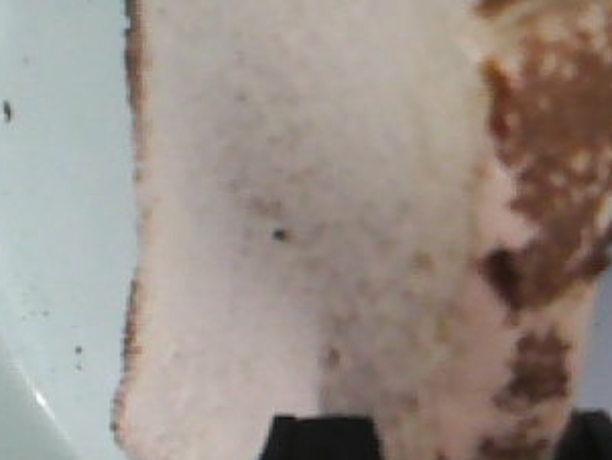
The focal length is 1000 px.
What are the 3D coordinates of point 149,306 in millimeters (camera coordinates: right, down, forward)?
(-27, 13, 176)

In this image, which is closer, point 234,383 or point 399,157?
point 399,157

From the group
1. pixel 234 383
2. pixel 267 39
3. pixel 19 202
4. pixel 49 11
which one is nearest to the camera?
pixel 267 39

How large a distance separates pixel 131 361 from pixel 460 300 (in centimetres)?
11.9

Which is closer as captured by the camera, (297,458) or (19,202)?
(297,458)

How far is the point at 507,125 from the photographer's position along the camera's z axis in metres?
0.074

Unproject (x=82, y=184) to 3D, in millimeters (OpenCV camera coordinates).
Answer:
(-47, -10, 219)

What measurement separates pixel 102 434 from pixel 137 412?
4.7 centimetres

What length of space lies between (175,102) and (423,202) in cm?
7.0

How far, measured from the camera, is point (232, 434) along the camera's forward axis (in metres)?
0.155

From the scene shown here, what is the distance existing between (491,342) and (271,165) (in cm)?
5.3

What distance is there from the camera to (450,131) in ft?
0.272

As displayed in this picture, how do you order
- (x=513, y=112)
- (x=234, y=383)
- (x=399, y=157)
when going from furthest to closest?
(x=234, y=383)
(x=399, y=157)
(x=513, y=112)

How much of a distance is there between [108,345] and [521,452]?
0.151 metres

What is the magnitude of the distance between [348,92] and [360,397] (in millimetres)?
33

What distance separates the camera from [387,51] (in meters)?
0.095

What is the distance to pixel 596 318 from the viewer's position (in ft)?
0.470

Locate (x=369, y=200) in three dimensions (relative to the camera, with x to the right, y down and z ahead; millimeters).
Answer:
(7, -3, 104)

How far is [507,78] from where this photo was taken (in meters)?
0.074

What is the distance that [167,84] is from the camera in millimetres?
152

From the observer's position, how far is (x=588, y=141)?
75mm

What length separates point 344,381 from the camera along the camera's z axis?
11.6cm

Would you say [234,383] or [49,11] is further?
[49,11]
